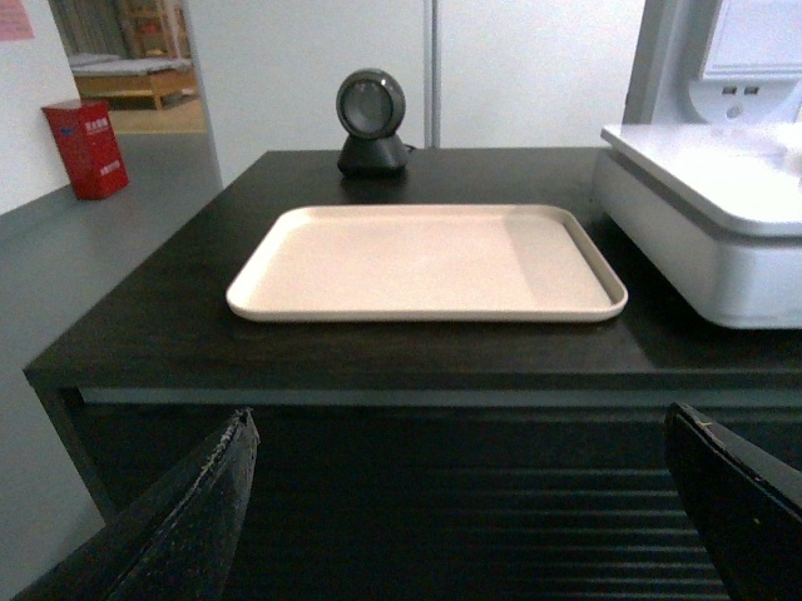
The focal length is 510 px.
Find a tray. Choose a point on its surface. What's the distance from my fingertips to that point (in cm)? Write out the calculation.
Where the fingertips would meet: pixel (457, 425), depth ≈ 10.0 cm
Tray: pixel (399, 262), depth ≈ 45.9 cm
Ahead = object depth − fingertip depth = 45.9 − 10.0 = 35.9 cm
Right of the fingertips ≈ -2.2 cm
Down from the fingertips ≈ -6.8 cm
Straight-line distance = √(ahead² + right² + down²) = √(35.9² + (-2.2)² + (-6.8)²) = 36.6 cm
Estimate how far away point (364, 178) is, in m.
0.686
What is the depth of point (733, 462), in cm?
8.0
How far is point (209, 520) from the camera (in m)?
0.081
